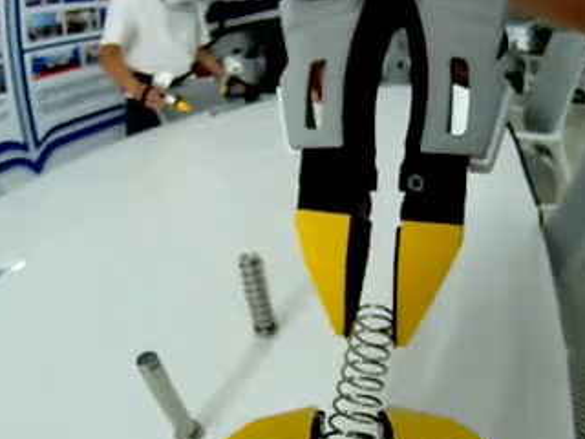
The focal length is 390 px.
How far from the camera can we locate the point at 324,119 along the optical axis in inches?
5.12

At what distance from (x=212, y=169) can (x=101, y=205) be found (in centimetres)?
20.3

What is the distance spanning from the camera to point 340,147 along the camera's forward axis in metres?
0.128

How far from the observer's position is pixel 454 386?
0.185 m

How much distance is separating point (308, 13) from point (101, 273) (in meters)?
0.336

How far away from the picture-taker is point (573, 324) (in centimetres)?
22.7

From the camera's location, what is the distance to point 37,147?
6.312 feet

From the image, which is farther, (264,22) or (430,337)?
(264,22)

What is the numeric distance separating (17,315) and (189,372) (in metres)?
0.226

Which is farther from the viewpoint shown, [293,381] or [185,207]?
[185,207]

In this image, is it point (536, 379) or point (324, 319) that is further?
point (324, 319)

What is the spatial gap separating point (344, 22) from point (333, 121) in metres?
0.037

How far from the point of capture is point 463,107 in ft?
0.369

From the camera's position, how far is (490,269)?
279 millimetres

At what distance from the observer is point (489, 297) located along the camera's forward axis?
0.816 ft

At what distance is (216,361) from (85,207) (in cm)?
47.2

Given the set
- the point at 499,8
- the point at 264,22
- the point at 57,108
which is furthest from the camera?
the point at 264,22

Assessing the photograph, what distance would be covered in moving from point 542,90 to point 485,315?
1.179 metres

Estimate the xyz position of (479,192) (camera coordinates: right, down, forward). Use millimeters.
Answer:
(221, -33, 420)

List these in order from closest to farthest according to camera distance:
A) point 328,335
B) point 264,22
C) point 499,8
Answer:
point 499,8, point 328,335, point 264,22

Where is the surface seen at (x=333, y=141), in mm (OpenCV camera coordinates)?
(14, -26, 128)

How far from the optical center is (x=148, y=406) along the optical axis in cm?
20.3

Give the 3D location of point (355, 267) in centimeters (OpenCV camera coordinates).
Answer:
(2.2, 1.7, 13.4)
